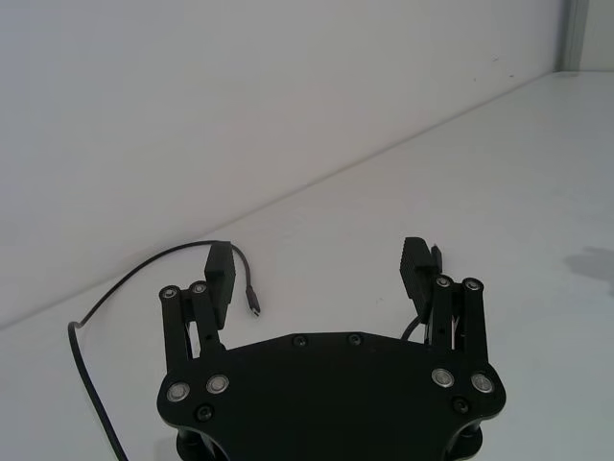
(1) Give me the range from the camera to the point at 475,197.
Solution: Maybe 45.8 centimetres.
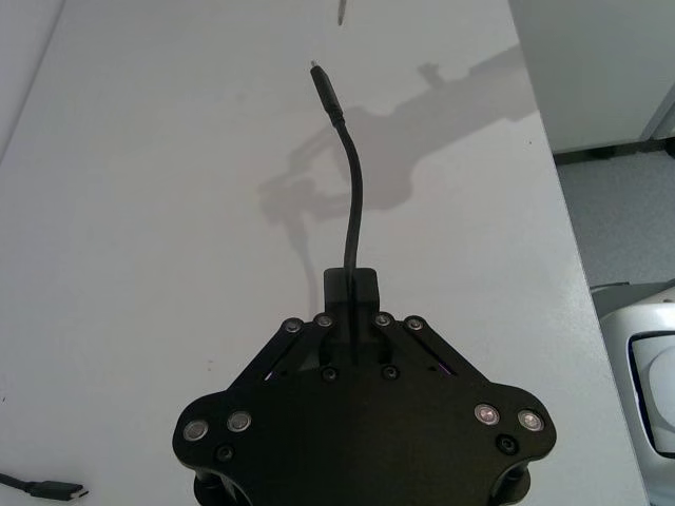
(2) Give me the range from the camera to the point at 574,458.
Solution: Maybe 23.6 centimetres.
